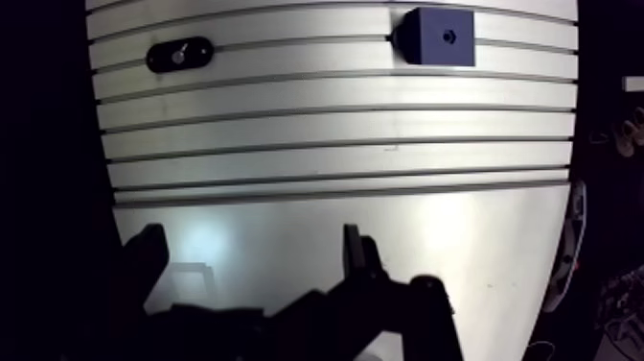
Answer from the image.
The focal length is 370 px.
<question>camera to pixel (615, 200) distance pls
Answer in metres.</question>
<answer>1.595 m.</answer>
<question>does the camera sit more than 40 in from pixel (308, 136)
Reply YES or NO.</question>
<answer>NO.</answer>
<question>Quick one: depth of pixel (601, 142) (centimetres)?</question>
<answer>148.6 cm.</answer>
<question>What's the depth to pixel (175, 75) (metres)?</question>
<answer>0.490 m.</answer>
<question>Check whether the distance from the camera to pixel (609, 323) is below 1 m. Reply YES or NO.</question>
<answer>NO.</answer>
